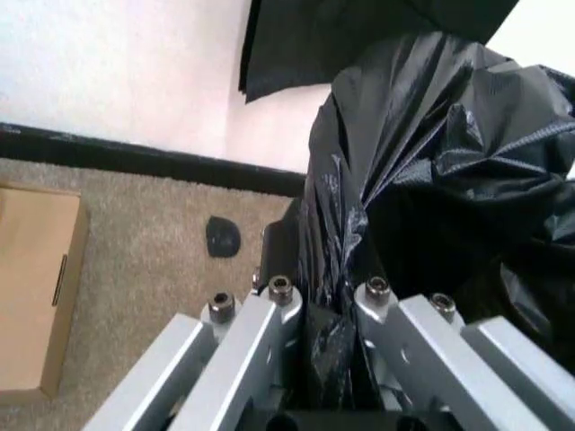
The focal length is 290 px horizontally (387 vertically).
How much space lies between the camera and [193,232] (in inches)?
19.24

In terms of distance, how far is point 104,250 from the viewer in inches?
16.77

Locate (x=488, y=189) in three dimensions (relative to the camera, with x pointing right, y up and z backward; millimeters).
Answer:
(93, 9, -132)

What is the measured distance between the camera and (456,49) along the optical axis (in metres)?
0.137

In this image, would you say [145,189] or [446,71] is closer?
[446,71]

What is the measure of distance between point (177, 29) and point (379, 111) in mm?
300

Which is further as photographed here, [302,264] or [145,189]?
[145,189]

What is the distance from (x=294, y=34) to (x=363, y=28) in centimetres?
10.5

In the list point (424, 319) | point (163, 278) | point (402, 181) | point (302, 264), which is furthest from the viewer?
point (163, 278)

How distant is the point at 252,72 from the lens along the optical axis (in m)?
0.327

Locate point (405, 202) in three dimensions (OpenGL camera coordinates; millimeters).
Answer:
(57, 5, -137)

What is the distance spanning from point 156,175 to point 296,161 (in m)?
0.244

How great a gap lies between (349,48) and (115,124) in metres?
0.341

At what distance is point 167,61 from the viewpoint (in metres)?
0.363

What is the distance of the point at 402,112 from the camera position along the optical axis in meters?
0.128

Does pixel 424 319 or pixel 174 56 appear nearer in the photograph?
pixel 424 319

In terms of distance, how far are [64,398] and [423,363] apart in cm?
43.0

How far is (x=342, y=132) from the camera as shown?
0.423ft

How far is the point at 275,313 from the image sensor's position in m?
0.080

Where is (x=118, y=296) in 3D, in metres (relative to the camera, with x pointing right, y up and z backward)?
(-0.238, -0.085, -0.410)

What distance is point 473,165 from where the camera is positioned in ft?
0.420

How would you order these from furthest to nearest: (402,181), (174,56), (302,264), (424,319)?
1. (174,56)
2. (402,181)
3. (302,264)
4. (424,319)
